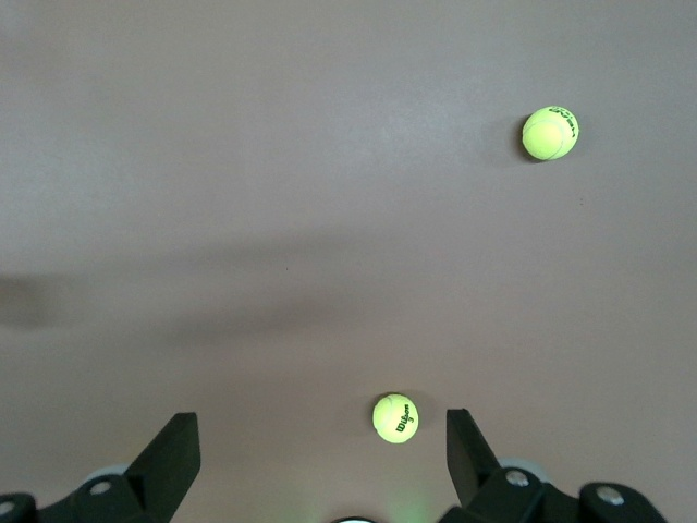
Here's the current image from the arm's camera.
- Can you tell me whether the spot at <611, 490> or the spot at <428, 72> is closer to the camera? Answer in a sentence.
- The spot at <611, 490> sits closer.
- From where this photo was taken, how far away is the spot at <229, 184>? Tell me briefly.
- Estimated at 595 mm.
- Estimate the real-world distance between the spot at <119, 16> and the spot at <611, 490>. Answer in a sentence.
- I'd say 694 mm.
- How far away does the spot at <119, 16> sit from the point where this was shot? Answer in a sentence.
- It's roughly 550 mm from the lens.
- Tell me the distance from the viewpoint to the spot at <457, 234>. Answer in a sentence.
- It's roughly 610 mm from the lens.
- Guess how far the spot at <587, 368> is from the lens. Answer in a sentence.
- That's 652 mm.
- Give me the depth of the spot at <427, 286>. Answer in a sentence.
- The camera is 625 mm from the spot at <427, 286>.
